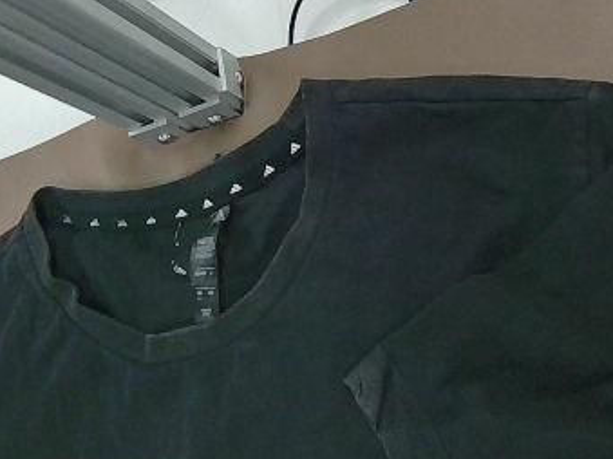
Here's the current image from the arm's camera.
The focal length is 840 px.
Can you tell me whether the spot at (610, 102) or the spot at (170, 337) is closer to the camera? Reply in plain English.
The spot at (610, 102).
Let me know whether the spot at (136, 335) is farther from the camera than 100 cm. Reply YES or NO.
NO
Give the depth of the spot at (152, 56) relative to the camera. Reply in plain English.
Around 38.6 cm.
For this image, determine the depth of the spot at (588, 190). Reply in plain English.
Maybe 35.6 cm.
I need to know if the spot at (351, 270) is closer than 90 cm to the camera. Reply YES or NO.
YES
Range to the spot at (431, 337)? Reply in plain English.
Estimated at 37.5 cm.
